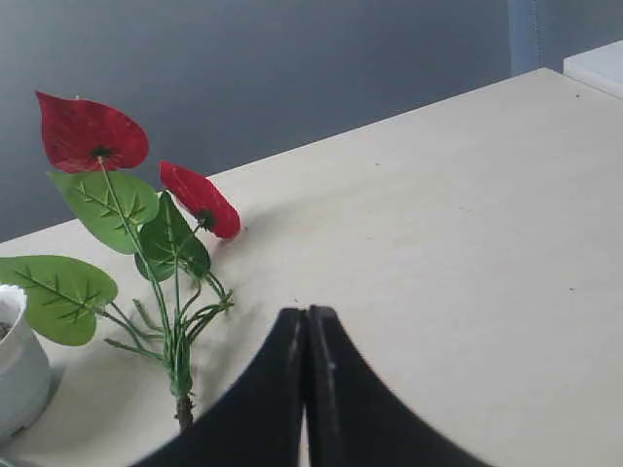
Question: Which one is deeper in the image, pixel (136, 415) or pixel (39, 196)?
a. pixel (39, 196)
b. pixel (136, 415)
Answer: a

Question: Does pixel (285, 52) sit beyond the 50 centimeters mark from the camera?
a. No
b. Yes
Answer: b

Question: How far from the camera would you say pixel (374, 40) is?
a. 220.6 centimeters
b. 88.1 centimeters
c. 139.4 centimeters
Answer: b

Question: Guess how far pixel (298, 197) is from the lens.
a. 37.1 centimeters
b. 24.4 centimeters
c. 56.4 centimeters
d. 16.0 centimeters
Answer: c

